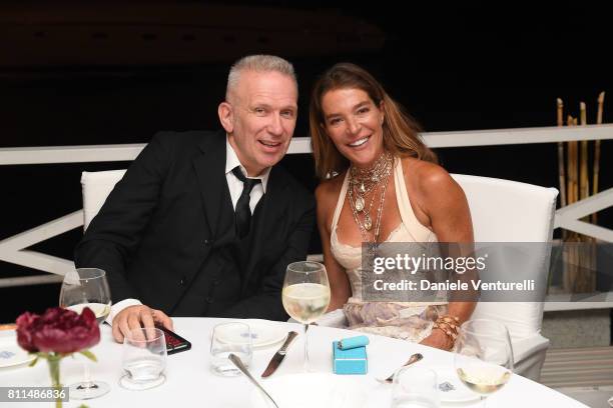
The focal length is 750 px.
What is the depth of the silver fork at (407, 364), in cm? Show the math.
Edge pixels: (381, 382), (422, 354)
Actual size ≈ 9.7 cm
Size in pixels = √((422 − 381)² + (382 − 354)²) = 50 px
Distance from the camera = focal length × actual size / size in pixels = 750 × 9.7 / 50 = 145.5 cm
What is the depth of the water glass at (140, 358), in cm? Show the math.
Edge pixels: (143, 328), (143, 389)
Actual size ≈ 11.4 cm
Size in pixels = 389 − 328 = 61 px
Distance from the camera = focal length × actual size / size in pixels = 750 × 11.4 / 61 = 140.2 cm
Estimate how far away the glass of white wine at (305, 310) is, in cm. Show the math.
Edge pixels: (306, 260), (306, 369)
Actual size ≈ 21.6 cm
Size in pixels = 369 − 260 = 109 px
Distance from the camera = focal length × actual size / size in pixels = 750 × 21.6 / 109 = 148.6 cm
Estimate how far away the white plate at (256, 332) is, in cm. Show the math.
Edge pixels: (213, 332), (288, 332)
Actual size ≈ 16.1 cm
Size in pixels = 288 − 213 = 75 px
Distance from the camera = focal length × actual size / size in pixels = 750 × 16.1 / 75 = 161.0 cm
